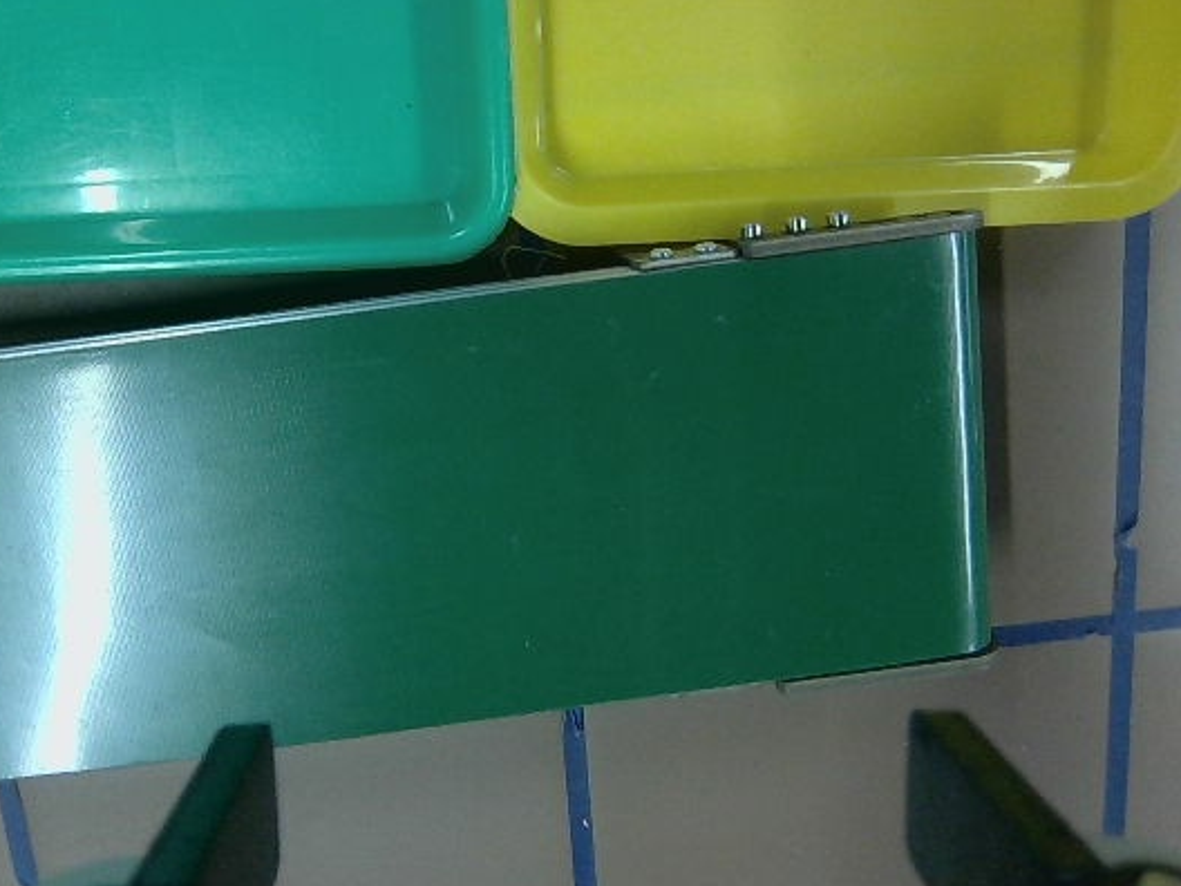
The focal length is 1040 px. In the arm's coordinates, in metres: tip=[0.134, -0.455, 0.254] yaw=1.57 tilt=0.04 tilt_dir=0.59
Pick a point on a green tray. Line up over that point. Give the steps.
Green tray: pixel (104, 52)
Spot straight below the gripper: (532, 457)
Offset right in the picture ≈ -0.151 m
Offset up in the picture ≈ 0.144 m
Picture right, in the arm's axes = (cos(yaw), sin(yaw)) = (cos(1.57), sin(1.57)) = (0.001, 1.000)
Picture up, in the arm's axes = (-sin(yaw), cos(yaw)) = (-1.000, 0.001)
Move = offset right × picture right + offset up × picture up = -0.151 × (0.001, 1.000) + 0.144 × (-1.000, 0.001) = (-0.144, -0.151) m
Target = tip + move = (0.134, -0.455) + (-0.144, -0.151) = (-0.010, -0.606) m
Length of the move = √((-0.144)² + (-0.151)²) = 0.209 m
Lined up already (within 0.02 m)? 0.209 ≥ 0.02, so no
